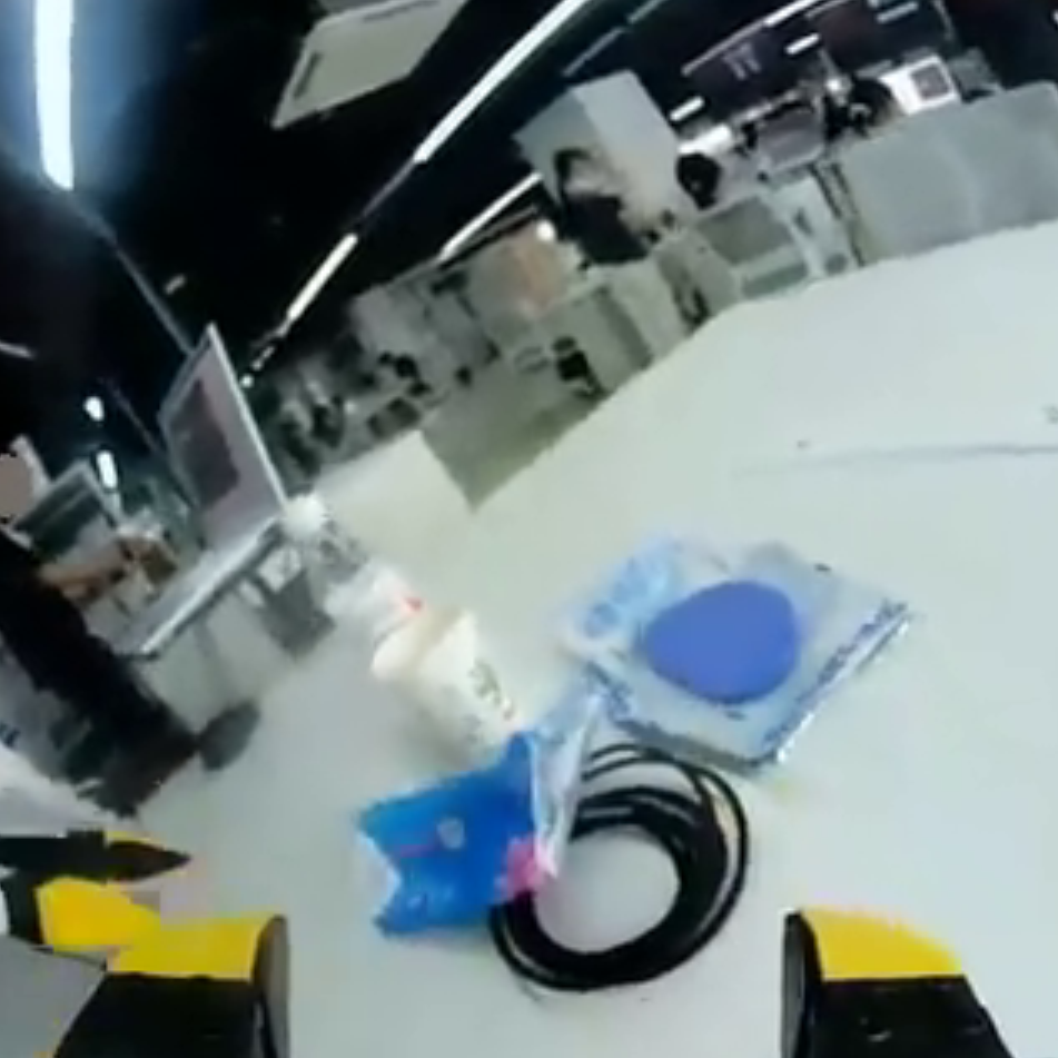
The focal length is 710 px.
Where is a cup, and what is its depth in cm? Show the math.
Position in the image: (432, 659)
Opposite edges: (422, 716), (482, 653)
Apparent size = √((482 − 422)² + (716 − 653)²) = 87 px
Physical size ≈ 4.9 cm
Depth = focal length × physical size ÷ apparent size = 710 × 4.9 ÷ 87 = 40.0 cm
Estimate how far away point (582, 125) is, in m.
3.955
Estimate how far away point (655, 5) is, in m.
3.330
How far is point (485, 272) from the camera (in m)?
4.676
